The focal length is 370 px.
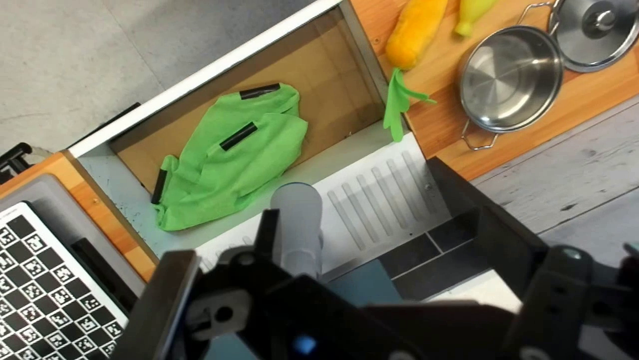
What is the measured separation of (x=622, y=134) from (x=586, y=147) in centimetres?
3.1

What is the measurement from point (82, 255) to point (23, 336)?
0.103m

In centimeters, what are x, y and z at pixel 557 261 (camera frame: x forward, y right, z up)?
(11.2, 7.3, -2.5)

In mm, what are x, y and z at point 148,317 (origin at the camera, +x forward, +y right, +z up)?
(89, -41, -33)

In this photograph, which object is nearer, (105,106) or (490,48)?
(490,48)

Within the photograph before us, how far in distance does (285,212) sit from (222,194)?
8.30 inches

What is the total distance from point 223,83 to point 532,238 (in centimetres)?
38.3

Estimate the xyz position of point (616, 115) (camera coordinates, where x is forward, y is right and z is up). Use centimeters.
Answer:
(37.2, 30.2, 6.6)

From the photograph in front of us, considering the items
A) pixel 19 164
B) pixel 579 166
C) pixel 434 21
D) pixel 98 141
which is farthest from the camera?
pixel 19 164

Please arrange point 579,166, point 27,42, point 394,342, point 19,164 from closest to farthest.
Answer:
point 394,342, point 579,166, point 19,164, point 27,42

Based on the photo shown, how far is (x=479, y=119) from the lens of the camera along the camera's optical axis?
0.357 m

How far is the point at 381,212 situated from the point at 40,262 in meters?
0.339

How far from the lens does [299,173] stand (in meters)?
0.443

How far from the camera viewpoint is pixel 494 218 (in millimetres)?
148

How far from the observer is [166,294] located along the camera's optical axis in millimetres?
97

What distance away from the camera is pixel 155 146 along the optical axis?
1.468 ft

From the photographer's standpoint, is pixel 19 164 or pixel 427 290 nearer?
pixel 427 290

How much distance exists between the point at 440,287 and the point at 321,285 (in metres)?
0.277

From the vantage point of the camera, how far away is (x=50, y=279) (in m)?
0.351

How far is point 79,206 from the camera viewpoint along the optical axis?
37.0 cm

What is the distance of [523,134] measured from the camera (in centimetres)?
38.7

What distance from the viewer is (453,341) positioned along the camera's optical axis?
0.083m

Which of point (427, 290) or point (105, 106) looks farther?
point (105, 106)
